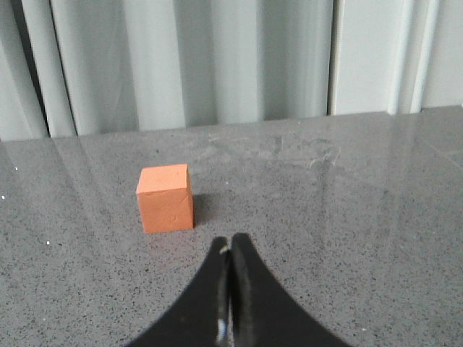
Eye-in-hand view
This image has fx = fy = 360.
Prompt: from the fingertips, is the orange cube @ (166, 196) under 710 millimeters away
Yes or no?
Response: Yes.

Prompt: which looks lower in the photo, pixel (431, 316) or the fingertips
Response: Pixel (431, 316).

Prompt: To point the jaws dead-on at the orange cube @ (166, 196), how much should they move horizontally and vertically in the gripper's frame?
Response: Left 79 millimeters, down 110 millimeters.

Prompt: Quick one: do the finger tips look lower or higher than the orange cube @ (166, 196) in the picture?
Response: Lower.

